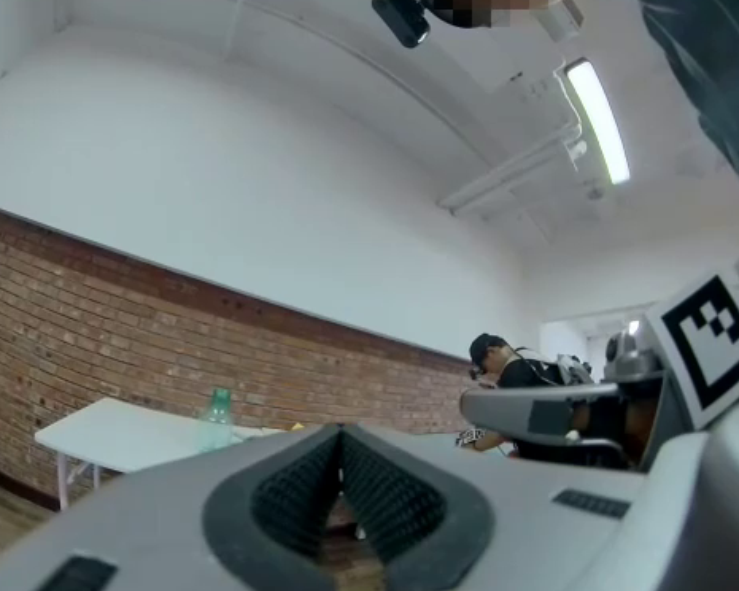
Estimate the distance between the camera and the spot at pixel (558, 253).
Answer: 9.2 feet
Estimate the distance between the camera and the spot at pixel (472, 218).
Answer: 8.2 feet
Estimate the distance between the camera and the spot at pixel (162, 334).
Answer: 3.0 feet
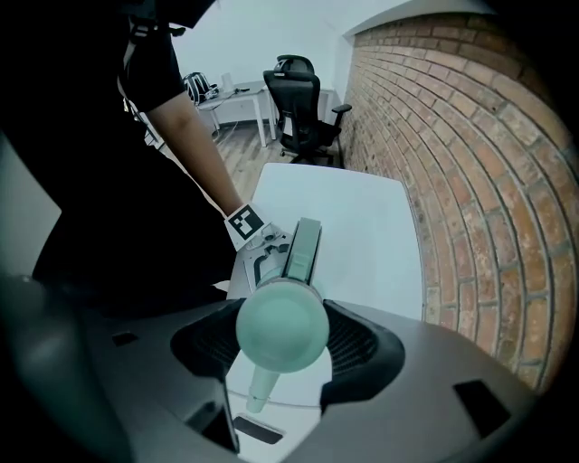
Estimate the distance between the camera and the spot at pixel (261, 166).
Answer: 5.1 feet
Estimate the distance between the camera and the spot at pixel (355, 215).
Answer: 1.4 feet
Estimate the distance between the camera and the spot at pixel (384, 275).
Answer: 1.1 feet
